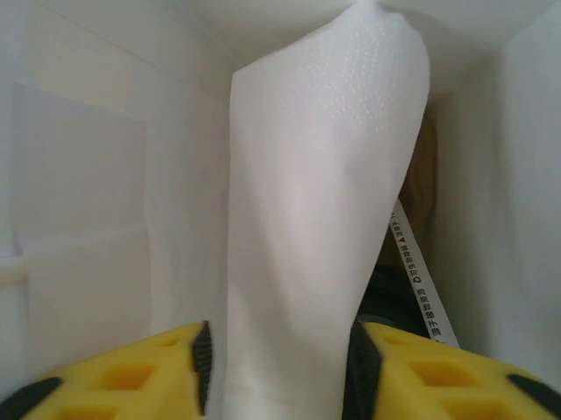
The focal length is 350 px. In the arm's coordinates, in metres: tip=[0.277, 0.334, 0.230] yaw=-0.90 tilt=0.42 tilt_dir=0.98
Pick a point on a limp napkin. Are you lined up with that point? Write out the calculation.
Limp napkin: at (324, 175)
Spot straight below the gripper: (285, 330)
Gap right in the picture ≈ 0.012 m
Gap up in the picture ≈ 0.044 m
Picture right, in the arm's axes = (cos(yaw), sin(yaw)) = (cos(-0.90), sin(-0.90)) = (0.622, -0.783)
Picture up, in the arm's axes = (-sin(yaw), cos(yaw)) = (0.783, 0.622)
Move = gap right × picture right + gap up × picture up = 0.012 × (0.622, -0.783) + 0.044 × (0.783, 0.622) = (0.042, 0.018) m
Target = tip + move = (0.277, 0.334) + (0.042, 0.018) = (0.319, 0.352) m
Length of the move = √(0.042² + 0.018²) = 0.046 m
Lined up (within 0.02 m)? 0.046 ≥ 0.02, so no
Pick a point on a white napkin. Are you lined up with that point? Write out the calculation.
White napkin: at (316, 219)
Spot straight below the gripper: (285, 330)
Gap right in the picture ≈ 0.009 m
Gap up in the picture ≈ 0.034 m
Picture right, in the arm's axes = (cos(yaw), sin(yaw)) = (cos(-0.90), sin(-0.90)) = (0.622, -0.783)
Picture up, in the arm's axes = (-sin(yaw), cos(yaw)) = (0.783, 0.622)
Move = gap right × picture right + gap up × picture up = 0.009 × (0.622, -0.783) + 0.034 × (0.783, 0.622) = (0.032, 0.014) m
Target = tip + move = (0.277, 0.334) + (0.032, 0.014) = (0.309, 0.348) m
Length of the move = √(0.032² + 0.014²) = 0.035 m
Lined up (within 0.02 m)? 0.035 ≥ 0.02, so no
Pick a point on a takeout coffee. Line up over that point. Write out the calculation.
Takeout coffee: at (390, 293)
Spot straight below the gripper: (285, 330)
Gap right in the picture ≈ 0.045 m
Gap up in the picture ≈ -0.014 m, ignoring height (the point only appears above the landing spot because of the viewpoint)
Picture right, in the arm's axes = (cos(yaw), sin(yaw)) = (cos(-0.90), sin(-0.90)) = (0.622, -0.783)
Picture up, in the arm's axes = (-sin(yaw), cos(yaw)) = (0.783, 0.622)
Move = gap right × picture right + gap up × picture up = 0.045 × (0.622, -0.783) + (-0.014) × (0.783, 0.622) = (0.017, -0.044) m
Target = tip + move = (0.277, 0.334) + (0.017, -0.044) = (0.294, 0.290) m
Length of the move = √(0.017² + (-0.044)²) = 0.047 m
Lined up before the move (within 0.02 m)? 0.047 ≥ 0.02, so no
